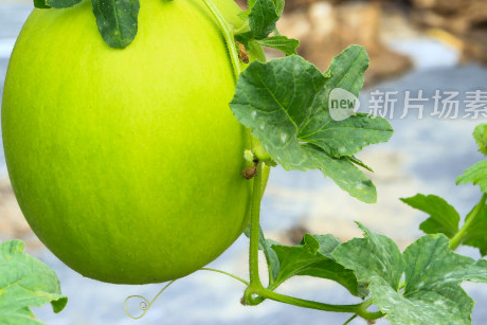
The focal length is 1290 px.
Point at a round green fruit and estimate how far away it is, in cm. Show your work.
Pixel: (128, 140)
Opposite edges: (88, 0), (147, 282)
Span in the image = sqrt((147 - 88)^2 + (282 - 0)^2) = 288 px
Real span: about 15.5 cm
Distance from the camera = focal length * real span / span in the image = 1290 * 15.5 / 288 = 69.4 cm
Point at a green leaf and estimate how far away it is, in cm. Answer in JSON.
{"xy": [421, 287], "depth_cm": 72.2}
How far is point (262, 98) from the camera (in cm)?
65.9
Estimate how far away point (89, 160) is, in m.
0.682
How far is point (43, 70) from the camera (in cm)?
69.5
